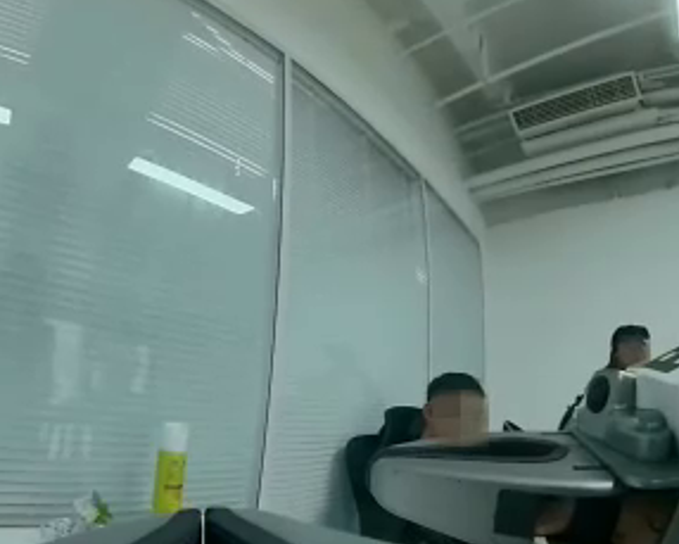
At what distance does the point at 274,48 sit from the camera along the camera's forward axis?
4.288 feet

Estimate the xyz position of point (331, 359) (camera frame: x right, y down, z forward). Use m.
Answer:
(-0.019, 0.286, 1.192)

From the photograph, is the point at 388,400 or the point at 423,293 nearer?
the point at 388,400

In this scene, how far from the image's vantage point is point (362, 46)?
2020 millimetres

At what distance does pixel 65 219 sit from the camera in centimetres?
57.6

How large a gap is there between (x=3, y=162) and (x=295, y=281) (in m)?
0.833

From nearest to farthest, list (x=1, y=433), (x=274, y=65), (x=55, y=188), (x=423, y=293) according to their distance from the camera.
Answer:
(x=1, y=433) < (x=55, y=188) < (x=274, y=65) < (x=423, y=293)

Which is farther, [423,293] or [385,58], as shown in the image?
[385,58]

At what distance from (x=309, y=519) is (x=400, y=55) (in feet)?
9.046

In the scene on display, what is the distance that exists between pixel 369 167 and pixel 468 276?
4.171 feet

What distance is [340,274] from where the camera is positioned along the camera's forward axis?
51.92 inches

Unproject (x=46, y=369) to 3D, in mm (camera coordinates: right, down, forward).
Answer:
(-523, 166, 485)

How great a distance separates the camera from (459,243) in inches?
100.04

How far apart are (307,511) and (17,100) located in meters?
1.369

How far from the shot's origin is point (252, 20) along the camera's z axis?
126.7 cm

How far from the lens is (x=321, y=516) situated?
3.467 ft

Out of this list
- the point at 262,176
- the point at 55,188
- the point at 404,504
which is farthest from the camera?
the point at 262,176

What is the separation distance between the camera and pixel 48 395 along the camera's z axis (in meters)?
0.477

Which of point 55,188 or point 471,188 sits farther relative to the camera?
point 471,188

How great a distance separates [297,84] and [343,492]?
4.985 feet

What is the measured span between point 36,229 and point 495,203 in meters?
3.302

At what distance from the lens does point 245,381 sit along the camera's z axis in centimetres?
87.8

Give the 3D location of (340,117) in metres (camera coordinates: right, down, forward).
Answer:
(0.031, -0.661, 1.588)
